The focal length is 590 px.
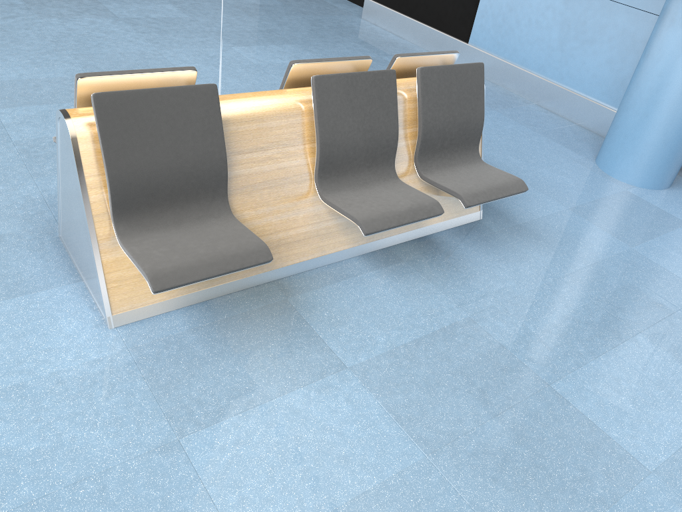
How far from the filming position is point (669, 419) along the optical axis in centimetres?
250

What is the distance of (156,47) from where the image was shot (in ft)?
17.6

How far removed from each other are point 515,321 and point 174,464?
5.65 feet

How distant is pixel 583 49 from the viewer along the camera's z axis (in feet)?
17.1

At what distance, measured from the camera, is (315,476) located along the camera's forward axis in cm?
202

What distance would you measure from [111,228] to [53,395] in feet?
2.16

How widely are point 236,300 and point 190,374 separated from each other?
1.59 feet

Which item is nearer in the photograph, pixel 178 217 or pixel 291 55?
pixel 178 217

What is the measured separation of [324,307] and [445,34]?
4677mm

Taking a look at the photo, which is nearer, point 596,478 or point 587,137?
point 596,478

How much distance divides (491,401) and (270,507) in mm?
1018

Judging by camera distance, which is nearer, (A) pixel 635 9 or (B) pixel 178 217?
(B) pixel 178 217

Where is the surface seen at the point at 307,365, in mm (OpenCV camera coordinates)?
(-139, 449, 2435)

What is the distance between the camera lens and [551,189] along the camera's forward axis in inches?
165

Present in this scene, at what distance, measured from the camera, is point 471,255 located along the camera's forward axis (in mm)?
3311

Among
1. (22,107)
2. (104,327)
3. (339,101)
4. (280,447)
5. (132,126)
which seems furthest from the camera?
(22,107)

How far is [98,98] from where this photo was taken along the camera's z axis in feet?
7.02

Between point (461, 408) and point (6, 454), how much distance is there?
1.63m

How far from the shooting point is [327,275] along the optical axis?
2.95 meters

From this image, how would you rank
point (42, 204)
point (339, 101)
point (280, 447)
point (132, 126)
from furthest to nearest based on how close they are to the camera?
point (42, 204) > point (339, 101) > point (132, 126) > point (280, 447)

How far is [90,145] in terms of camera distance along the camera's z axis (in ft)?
7.29

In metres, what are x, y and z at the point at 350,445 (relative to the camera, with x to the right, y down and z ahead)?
(0.04, 0.69, 2.14)

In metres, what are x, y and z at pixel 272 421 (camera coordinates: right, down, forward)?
(-0.25, 0.61, 2.18)
